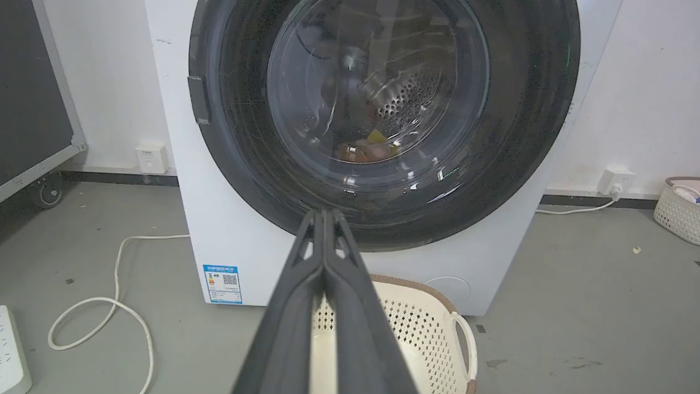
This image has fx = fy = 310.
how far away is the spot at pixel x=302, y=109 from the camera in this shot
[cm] 46.8 centimetres
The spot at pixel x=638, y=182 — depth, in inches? 46.3 inches
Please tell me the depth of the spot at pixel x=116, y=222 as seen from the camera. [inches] 35.8 inches
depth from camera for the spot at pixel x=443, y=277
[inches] 24.4 inches
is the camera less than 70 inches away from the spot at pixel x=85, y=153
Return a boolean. True
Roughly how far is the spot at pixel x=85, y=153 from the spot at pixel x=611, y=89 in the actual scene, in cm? 181.6 centimetres
